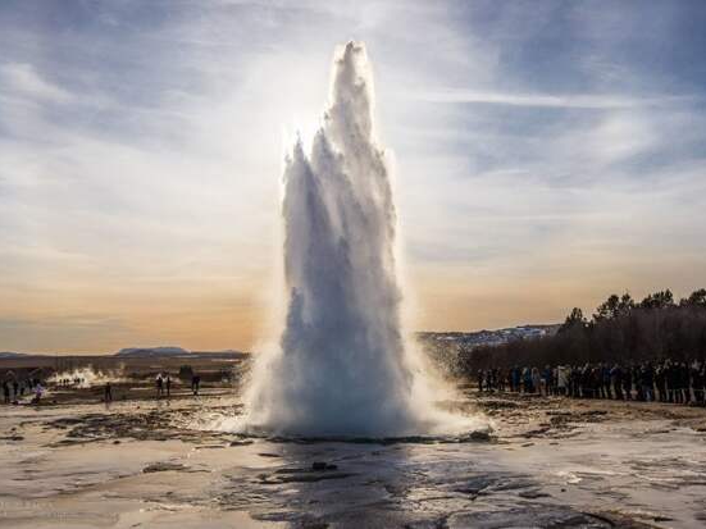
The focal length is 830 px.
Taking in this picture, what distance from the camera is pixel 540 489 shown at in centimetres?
1343

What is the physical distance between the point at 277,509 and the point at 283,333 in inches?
535

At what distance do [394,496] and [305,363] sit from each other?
12.1 m

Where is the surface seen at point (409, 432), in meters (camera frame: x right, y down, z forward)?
(1.53, 4.57, 22.70)

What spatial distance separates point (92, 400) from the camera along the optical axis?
48.2 meters

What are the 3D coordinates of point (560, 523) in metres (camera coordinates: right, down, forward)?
(2.70, 3.36, 10.85)

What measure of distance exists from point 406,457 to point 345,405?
647 centimetres

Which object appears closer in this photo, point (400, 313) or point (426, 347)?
point (400, 313)

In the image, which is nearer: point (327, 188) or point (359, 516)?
point (359, 516)

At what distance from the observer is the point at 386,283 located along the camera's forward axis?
26.4m

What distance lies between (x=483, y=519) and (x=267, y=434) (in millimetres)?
12349

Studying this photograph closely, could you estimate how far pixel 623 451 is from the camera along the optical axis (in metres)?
18.3

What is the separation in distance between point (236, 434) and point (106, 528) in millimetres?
12189

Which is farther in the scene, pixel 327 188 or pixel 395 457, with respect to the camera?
pixel 327 188

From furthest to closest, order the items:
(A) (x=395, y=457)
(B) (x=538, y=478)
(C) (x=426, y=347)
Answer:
1. (C) (x=426, y=347)
2. (A) (x=395, y=457)
3. (B) (x=538, y=478)

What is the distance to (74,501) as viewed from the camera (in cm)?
1309

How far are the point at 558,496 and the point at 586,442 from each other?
26.2 ft

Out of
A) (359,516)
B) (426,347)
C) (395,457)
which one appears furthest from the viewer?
(426,347)

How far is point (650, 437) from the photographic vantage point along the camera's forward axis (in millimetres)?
21115

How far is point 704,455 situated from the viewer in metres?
17.2

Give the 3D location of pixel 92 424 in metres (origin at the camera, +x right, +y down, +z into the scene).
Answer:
(-8.91, 5.48, 28.56)

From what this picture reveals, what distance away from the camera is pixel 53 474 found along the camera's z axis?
16.1 meters

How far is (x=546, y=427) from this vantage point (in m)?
24.8
